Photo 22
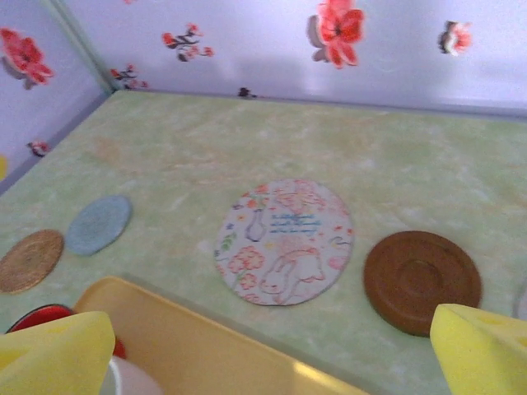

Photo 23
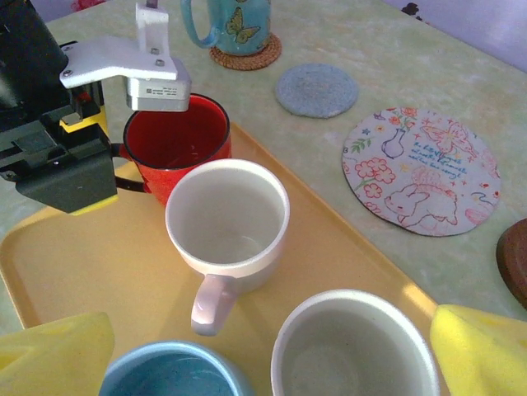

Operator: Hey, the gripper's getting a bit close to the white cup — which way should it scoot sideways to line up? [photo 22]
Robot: left
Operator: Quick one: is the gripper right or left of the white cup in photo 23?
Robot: left
